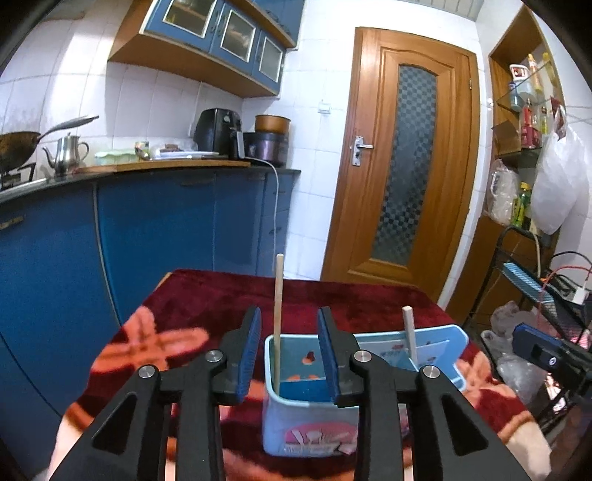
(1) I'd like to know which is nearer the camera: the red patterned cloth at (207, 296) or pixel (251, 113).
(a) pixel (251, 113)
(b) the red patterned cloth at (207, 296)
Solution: (b) the red patterned cloth at (207, 296)
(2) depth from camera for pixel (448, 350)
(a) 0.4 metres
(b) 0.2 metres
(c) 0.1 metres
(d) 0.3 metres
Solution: (b) 0.2 metres
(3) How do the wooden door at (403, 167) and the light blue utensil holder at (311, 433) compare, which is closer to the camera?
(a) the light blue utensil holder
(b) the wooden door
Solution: (a) the light blue utensil holder
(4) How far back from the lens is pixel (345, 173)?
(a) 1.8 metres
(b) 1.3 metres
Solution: (b) 1.3 metres
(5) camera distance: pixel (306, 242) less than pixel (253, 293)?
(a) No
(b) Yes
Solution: (a) No
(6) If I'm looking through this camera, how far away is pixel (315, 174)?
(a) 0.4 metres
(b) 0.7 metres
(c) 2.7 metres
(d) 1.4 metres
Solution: (d) 1.4 metres
